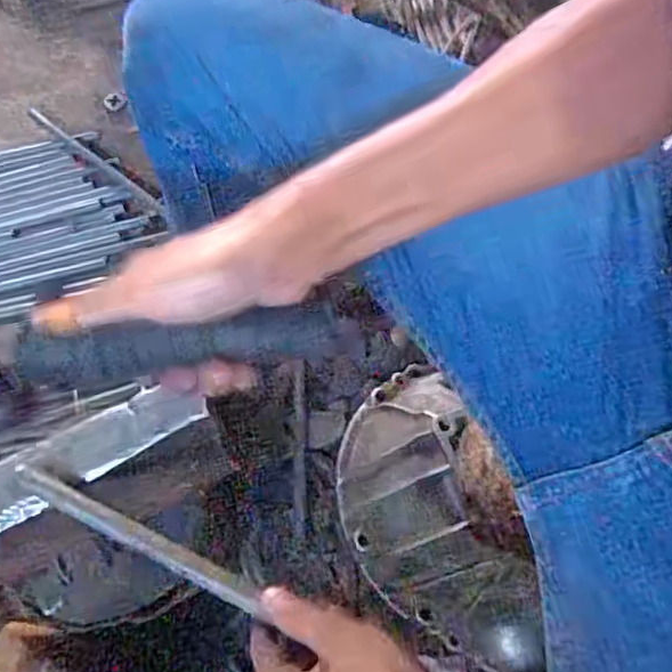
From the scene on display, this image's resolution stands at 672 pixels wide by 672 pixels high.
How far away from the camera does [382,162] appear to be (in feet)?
1.035

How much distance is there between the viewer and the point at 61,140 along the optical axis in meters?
0.978

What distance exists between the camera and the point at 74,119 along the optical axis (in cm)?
99.9

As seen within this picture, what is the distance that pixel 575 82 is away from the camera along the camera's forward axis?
0.316 metres

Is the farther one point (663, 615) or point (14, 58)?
point (14, 58)

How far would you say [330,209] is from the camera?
1.029 feet

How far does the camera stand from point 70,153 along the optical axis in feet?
3.170

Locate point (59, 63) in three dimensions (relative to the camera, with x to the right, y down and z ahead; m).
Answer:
(-0.481, -0.475, 1.049)

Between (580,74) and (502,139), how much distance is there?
0.151 ft

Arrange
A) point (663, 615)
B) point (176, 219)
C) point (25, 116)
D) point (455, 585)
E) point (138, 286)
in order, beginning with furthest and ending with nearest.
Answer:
point (25, 116), point (455, 585), point (176, 219), point (663, 615), point (138, 286)

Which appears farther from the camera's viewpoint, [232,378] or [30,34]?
[30,34]

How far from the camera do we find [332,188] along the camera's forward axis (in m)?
0.311

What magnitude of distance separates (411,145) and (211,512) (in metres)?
0.557

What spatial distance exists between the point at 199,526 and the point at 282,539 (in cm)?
9.5

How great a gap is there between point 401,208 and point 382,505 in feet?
1.483

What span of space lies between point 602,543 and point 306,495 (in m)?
0.476

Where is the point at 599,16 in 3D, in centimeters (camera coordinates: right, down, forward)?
(12.6, -15.4, 31.1)

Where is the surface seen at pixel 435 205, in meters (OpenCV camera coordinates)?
(0.050, -0.067, 0.331)

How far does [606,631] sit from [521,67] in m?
0.275

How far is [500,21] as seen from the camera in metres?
1.202

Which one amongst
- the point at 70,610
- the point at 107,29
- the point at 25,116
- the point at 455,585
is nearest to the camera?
the point at 70,610

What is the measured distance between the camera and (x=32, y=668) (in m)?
0.542

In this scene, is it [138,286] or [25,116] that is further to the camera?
[25,116]
